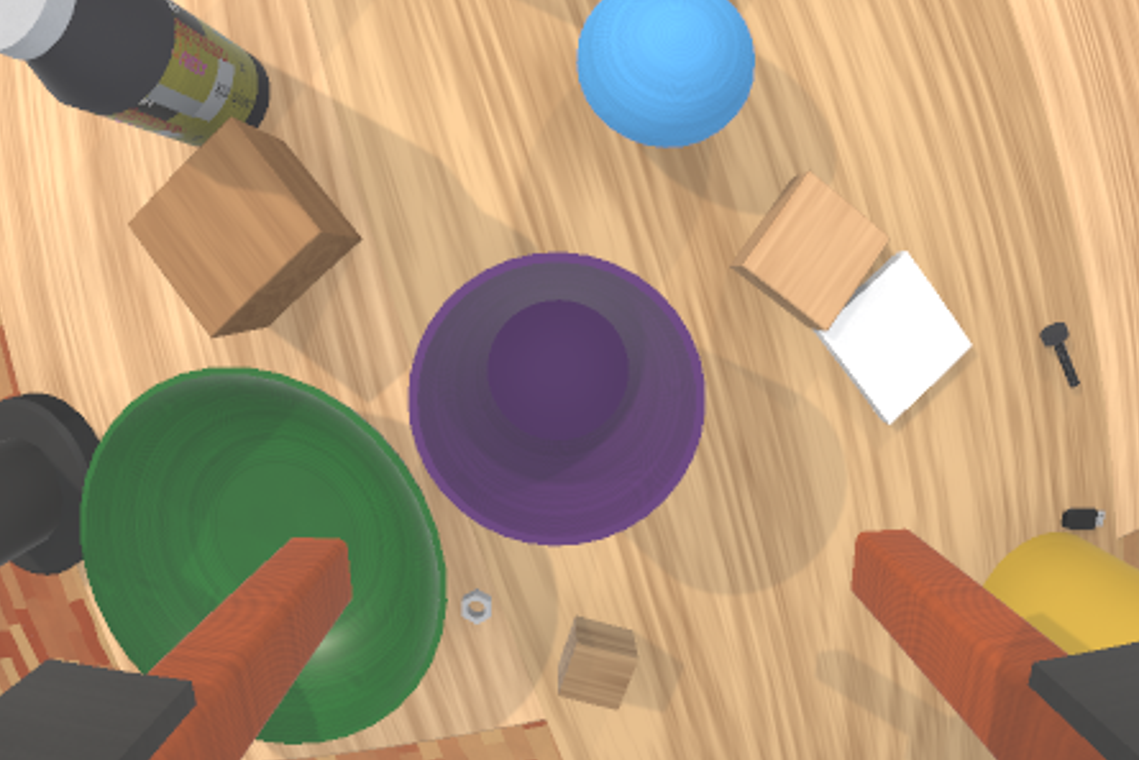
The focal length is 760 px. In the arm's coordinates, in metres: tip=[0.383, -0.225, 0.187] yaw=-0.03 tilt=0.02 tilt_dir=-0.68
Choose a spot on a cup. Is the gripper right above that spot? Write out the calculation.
Cup: pixel (556, 397)
Going straight down, the gripper lands at: (580, 409)
Error right in the image ≈ -0.010 m
Error up in the image ≈ 0.005 m
Image right, in the arm's axes = (cos(yaw), sin(yaw)) = (cos(-0.03), sin(-0.03)) = (1.000, -0.030)
Image up, in the arm's axes = (-sin(yaw), cos(yaw)) = (0.030, 1.000)
Move = error right * image right + error up * image up = -0.010 * (1.000, -0.030) + 0.005 * (0.030, 1.000) = (-0.010, 0.005) m
Target = tip + move = (0.383, -0.225) + (-0.010, 0.005) = (0.373, -0.220) m
Length of the move = sqrt((-0.010)^2 + 0.005^2) = 0.011 m
Lined up (within 0.02 m)? 0.011 < 0.02, so yes
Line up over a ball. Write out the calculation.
Ball: pixel (666, 60)
Going straight down, the gripper lands at: (580, 409)
Error right in the image ≈ 0.028 m
Error up in the image ≈ 0.128 m
Image right, in the arm's axes = (cos(yaw), sin(yaw)) = (cos(-0.03), sin(-0.03)) = (1.000, -0.030)
Image up, in the arm's axes = (-sin(yaw), cos(yaw)) = (0.030, 1.000)
Move = error right * image right + error up * image up = 0.028 * (1.000, -0.030) + 0.128 * (0.030, 1.000) = (0.032, 0.127) m
Target = tip + move = (0.383, -0.225) + (0.032, 0.127) = (0.415, -0.098) m
Length of the move = sqrt(0.032^2 + 0.127^2) = 0.131 m
Lined up to begin with (within 0.02 m)? 0.131 >= 0.02, so no
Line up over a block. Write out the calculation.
Block: pixel (597, 664)
Going straight down, the gripper lands at: (580, 409)
Error right in the image ≈ 0.005 m
Error up in the image ≈ -0.105 m
Image right, in the arm's axes = (cos(yaw), sin(yaw)) = (cos(-0.03), sin(-0.03)) = (1.000, -0.030)
Image up, in the arm's axes = (-sin(yaw), cos(yaw)) = (0.030, 1.000)
Move = error right * image right + error up * image up = 0.005 * (1.000, -0.030) + (-0.105) * (0.030, 1.000) = (0.002, -0.105) m
Target = tip + move = (0.383, -0.225) + (0.002, -0.105) = (0.385, -0.330) m
Length of the move = sqrt(0.002^2 + (-0.105)^2) = 0.105 m
Lined up to begin with (within 0.02 m)? 0.105 >= 0.02, so no
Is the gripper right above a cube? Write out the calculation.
Cube: pixel (241, 231)
Going straight down, the gripper lands at: (580, 409)
Error right in the image ≈ -0.121 m
Error up in the image ≈ 0.075 m
Image right, in the arm's axes = (cos(yaw), sin(yaw)) = (cos(-0.03), sin(-0.03)) = (1.000, -0.030)
Image up, in the arm's axes = (-sin(yaw), cos(yaw)) = (0.030, 1.000)
Move = error right * image right + error up * image up = -0.121 * (1.000, -0.030) + 0.075 * (0.030, 1.000) = (-0.119, 0.079) m
Target = tip + move = (0.383, -0.225) + (-0.119, 0.079) = (0.264, -0.146) m
Length of the move = sqrt((-0.119)^2 + 0.079^2) = 0.143 m
Lined up (within 0.02 m)? 0.143 >= 0.02, so no
